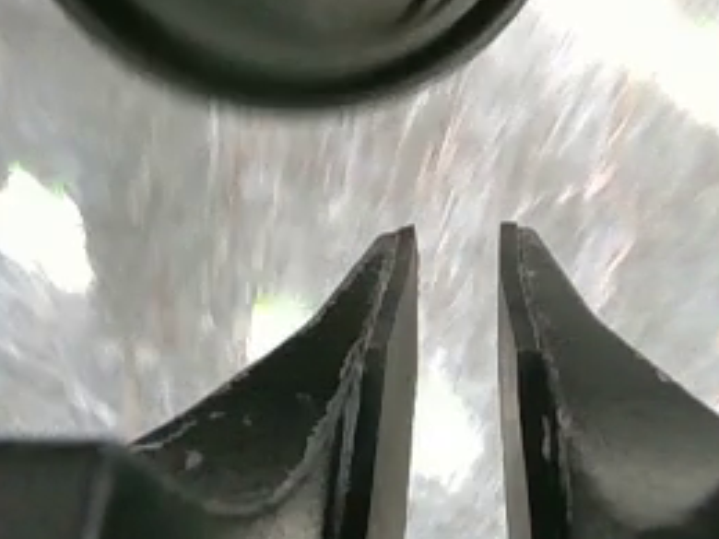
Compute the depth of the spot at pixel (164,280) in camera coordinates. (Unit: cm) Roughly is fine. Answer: The camera is 27 cm from the spot at pixel (164,280).
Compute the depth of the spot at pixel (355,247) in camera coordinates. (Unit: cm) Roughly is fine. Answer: The camera is 28 cm from the spot at pixel (355,247).
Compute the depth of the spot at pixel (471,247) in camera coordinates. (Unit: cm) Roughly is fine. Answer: The camera is 28 cm from the spot at pixel (471,247).
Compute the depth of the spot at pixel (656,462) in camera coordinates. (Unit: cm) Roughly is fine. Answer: The camera is 7 cm from the spot at pixel (656,462).
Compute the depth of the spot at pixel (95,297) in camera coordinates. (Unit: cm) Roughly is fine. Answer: The camera is 27 cm from the spot at pixel (95,297).
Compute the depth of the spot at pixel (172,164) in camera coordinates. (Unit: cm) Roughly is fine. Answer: The camera is 26 cm from the spot at pixel (172,164).
